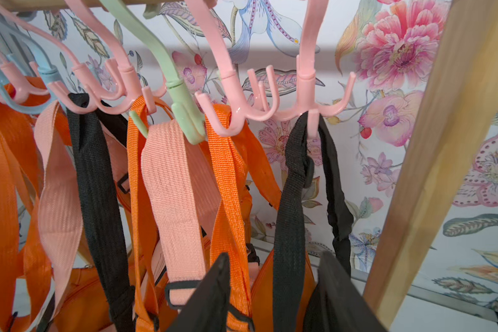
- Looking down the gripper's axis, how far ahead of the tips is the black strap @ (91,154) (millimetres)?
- About 123 millimetres along the axis.
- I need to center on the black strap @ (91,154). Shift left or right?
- It's left for the black strap @ (91,154).
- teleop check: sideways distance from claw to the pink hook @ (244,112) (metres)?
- 0.023 metres left or so.
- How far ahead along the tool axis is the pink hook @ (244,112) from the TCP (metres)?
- 0.086 metres forward.
